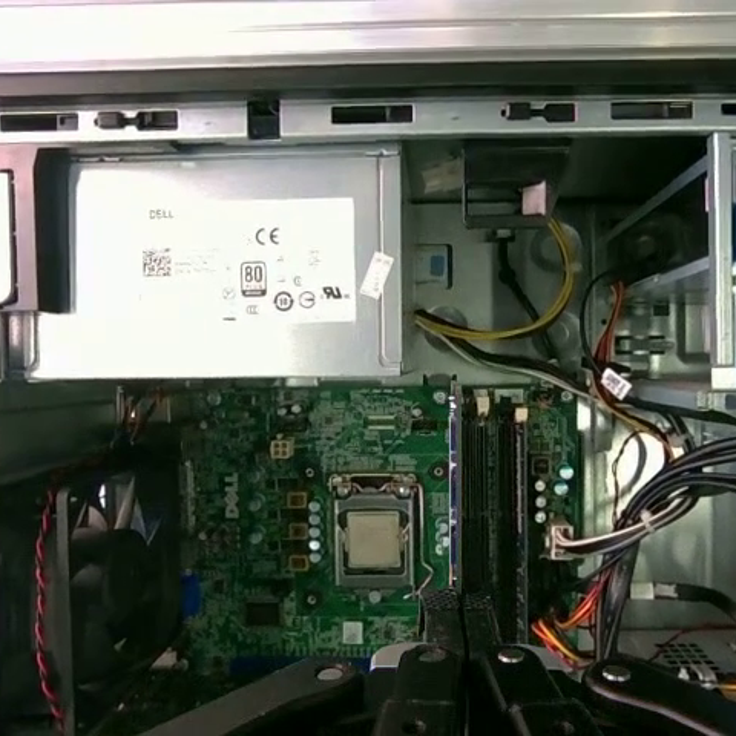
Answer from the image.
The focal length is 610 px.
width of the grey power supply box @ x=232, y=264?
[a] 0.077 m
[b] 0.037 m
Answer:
[a]
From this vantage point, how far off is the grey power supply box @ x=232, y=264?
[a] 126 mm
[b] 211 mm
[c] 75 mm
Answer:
[b]
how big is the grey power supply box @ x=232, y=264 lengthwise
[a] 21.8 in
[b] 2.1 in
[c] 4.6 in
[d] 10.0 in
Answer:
[c]
